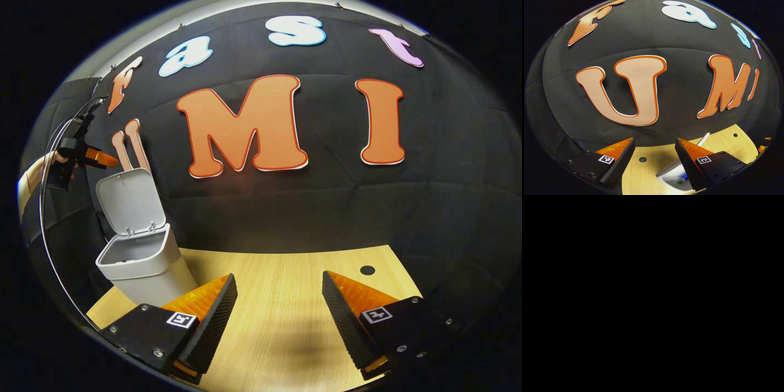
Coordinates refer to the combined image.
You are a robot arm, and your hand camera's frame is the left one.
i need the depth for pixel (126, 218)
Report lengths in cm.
Approximately 45 centimeters
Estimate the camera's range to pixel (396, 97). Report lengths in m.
Approximately 0.33 meters
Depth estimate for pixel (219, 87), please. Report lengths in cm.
Approximately 43 centimeters
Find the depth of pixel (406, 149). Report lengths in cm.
Approximately 40 centimeters
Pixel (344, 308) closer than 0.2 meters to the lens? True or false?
True
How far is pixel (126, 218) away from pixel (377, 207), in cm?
Approximately 84 centimeters
